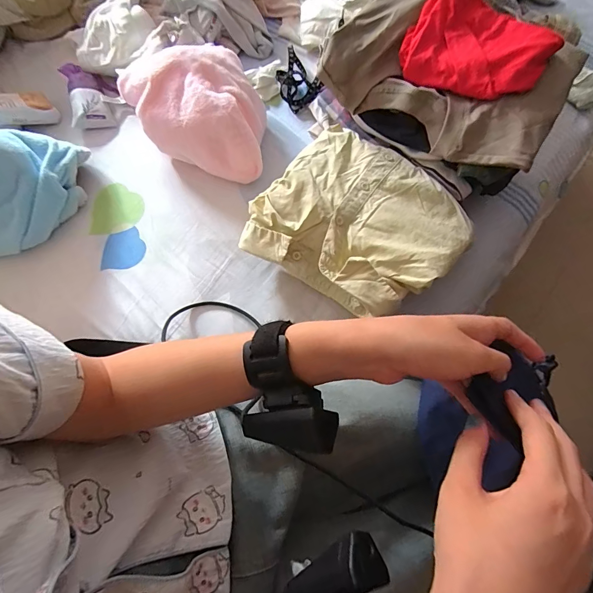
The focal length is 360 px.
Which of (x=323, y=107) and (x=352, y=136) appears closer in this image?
(x=352, y=136)

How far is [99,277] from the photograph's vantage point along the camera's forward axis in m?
0.518

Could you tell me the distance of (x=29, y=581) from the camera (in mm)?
183

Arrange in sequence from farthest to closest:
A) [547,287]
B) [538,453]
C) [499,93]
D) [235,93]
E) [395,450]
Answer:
[547,287] > [235,93] > [499,93] > [395,450] > [538,453]

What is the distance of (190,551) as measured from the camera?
1.020 ft

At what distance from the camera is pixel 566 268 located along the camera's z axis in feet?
4.390

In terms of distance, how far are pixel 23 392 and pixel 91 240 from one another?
0.382 metres

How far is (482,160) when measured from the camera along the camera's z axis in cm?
46.6

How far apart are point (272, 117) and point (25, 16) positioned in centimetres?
47.4

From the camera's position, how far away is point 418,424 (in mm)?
417

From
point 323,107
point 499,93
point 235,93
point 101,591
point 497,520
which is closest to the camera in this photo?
point 497,520

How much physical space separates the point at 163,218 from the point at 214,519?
41.4 centimetres

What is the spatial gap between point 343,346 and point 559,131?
68.4cm

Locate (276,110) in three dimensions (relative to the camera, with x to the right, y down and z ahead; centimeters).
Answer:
(-3.6, -33.9, 65.1)

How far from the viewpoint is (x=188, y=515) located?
1.069 ft

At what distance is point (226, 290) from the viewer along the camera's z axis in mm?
525

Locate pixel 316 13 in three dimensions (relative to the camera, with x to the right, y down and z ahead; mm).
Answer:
(38, -532, 665)

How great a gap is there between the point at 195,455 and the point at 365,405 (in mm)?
183

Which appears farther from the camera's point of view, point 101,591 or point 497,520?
point 101,591

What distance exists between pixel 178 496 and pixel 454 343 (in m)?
0.270

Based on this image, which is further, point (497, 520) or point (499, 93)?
point (499, 93)

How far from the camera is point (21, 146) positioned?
49.2cm

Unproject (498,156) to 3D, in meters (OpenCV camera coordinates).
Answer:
(0.258, -0.180, 0.456)
